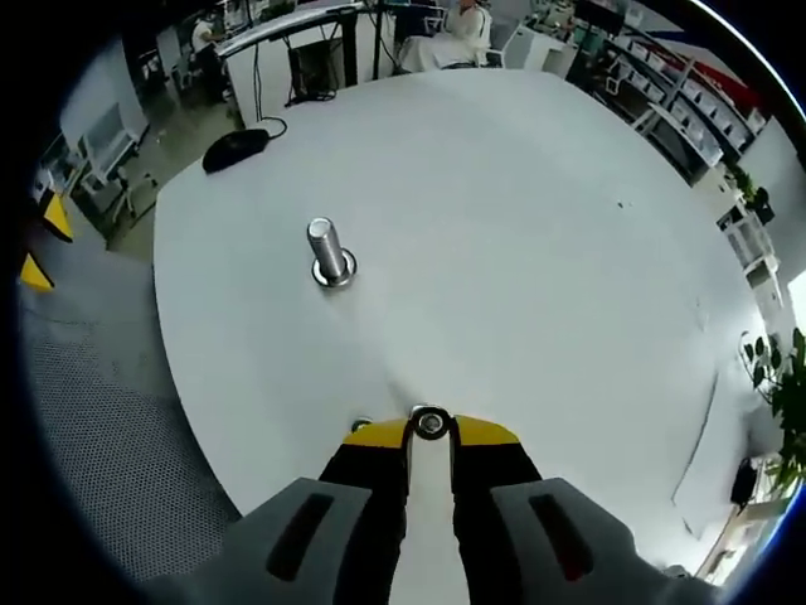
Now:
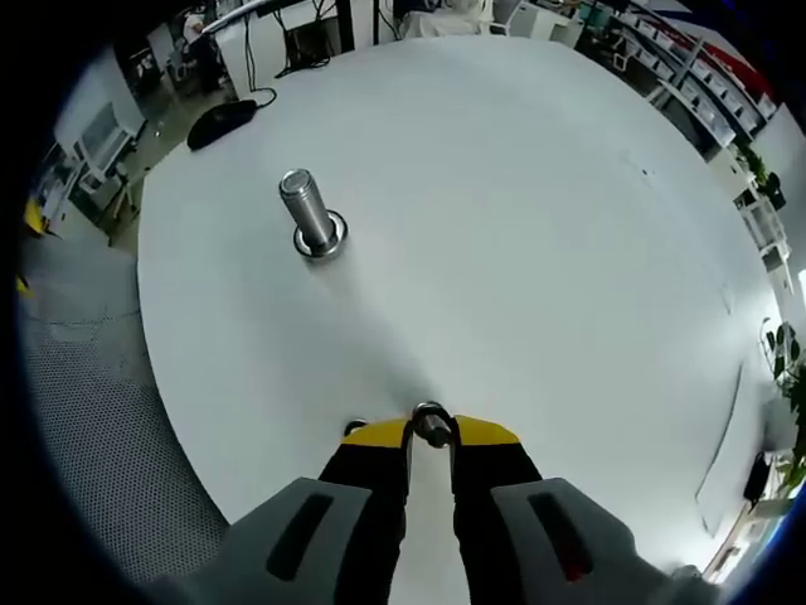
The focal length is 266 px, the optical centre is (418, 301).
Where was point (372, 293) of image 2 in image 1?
[376, 318]
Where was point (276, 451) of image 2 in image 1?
[292, 448]
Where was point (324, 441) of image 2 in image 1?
[335, 439]
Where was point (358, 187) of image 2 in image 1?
[364, 226]
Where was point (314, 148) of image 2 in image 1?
[324, 185]
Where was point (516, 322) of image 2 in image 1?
[494, 343]
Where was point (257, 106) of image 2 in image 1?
[269, 137]
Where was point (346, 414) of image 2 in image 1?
[354, 415]
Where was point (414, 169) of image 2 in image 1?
[412, 211]
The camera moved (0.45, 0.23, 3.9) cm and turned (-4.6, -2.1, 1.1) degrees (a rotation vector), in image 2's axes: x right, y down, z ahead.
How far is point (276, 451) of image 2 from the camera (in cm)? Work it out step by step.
Match in image 1: (292, 448)
Lens distortion: too large to triangulate
Estimated depth ~ 12.9 cm
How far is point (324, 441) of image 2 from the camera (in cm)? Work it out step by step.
Match in image 1: (335, 439)
Lens distortion: too large to triangulate
Estimated depth ~ 13.4 cm
